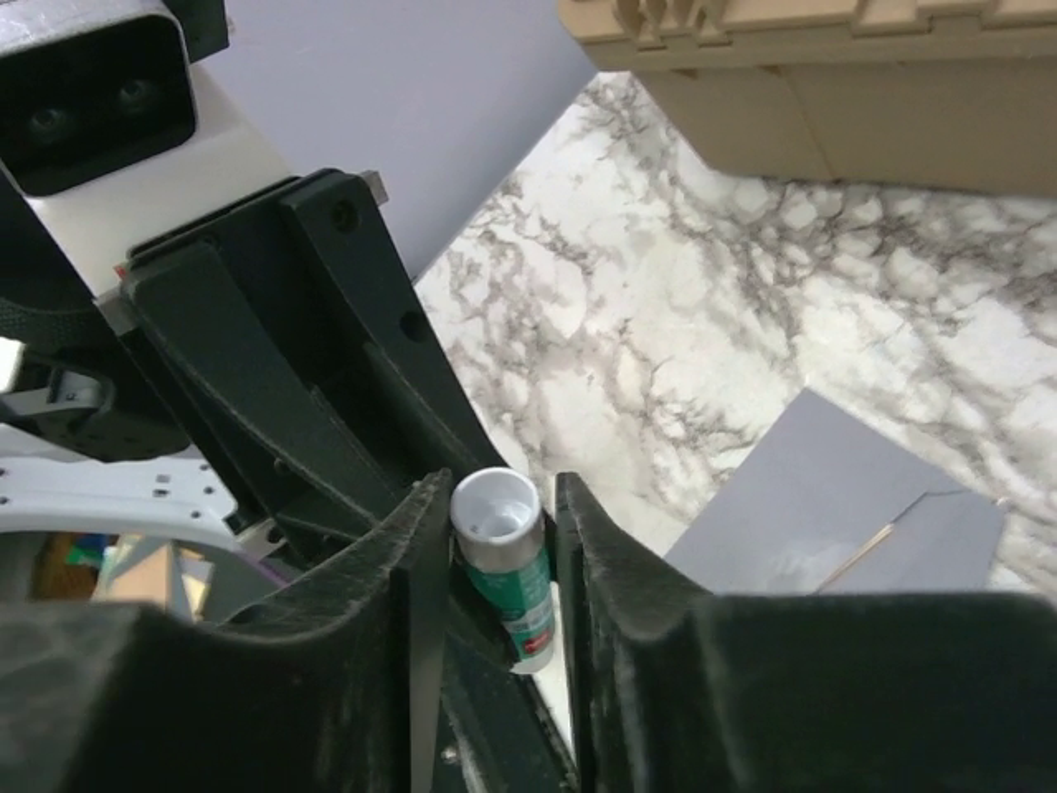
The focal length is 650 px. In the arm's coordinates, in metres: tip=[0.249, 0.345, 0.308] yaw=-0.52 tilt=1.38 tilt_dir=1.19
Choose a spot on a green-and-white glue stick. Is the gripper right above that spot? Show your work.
Green-and-white glue stick: pixel (497, 511)
Where the gripper would land: (824, 622)
Gap right in the image ≈ 0.005 m, ignoring height (the point only appears left of the landing spot because of the viewpoint)
Gap up in the image ≈ -0.010 m, ignoring height (the point only appears above the landing spot because of the viewpoint)
Image right, in the arm's axes = (cos(yaw), sin(yaw)) = (cos(-0.52), sin(-0.52)) = (0.868, -0.497)
Image up, in the arm's axes = (-sin(yaw), cos(yaw)) = (0.497, 0.868)
Move = gap right × image right + gap up × image up = 0.005 × (0.868, -0.497) + (-0.010) × (0.497, 0.868) = (-0.001, -0.011) m
Goal = tip + move = (0.249, 0.345) + (-0.001, -0.011) = (0.248, 0.334) m
Distance to move = √((-0.001)² + (-0.011)²) = 0.011 m
Lined up (within 0.02 m)? 0.011 < 0.02, so yes
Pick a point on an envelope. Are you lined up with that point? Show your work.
Envelope: pixel (831, 511)
Where the gripper would land: (824, 622)
Gap right in the image ≈ 0.017 m
Gap up in the image ≈ 0.061 m
Image right, in the arm's axes = (cos(yaw), sin(yaw)) = (cos(-0.52), sin(-0.52)) = (0.868, -0.497)
Image up, in the arm's axes = (-sin(yaw), cos(yaw)) = (0.497, 0.868)
Move = gap right × image right + gap up × image up = 0.017 × (0.868, -0.497) + 0.061 × (0.497, 0.868) = (0.045, 0.044) m
Goal = tip + move = (0.249, 0.345) + (0.045, 0.044) = (0.294, 0.389) m
Distance to move = √(0.045² + 0.044²) = 0.063 m
Lined up (within 0.02 m)? 0.063 ≥ 0.02, so no
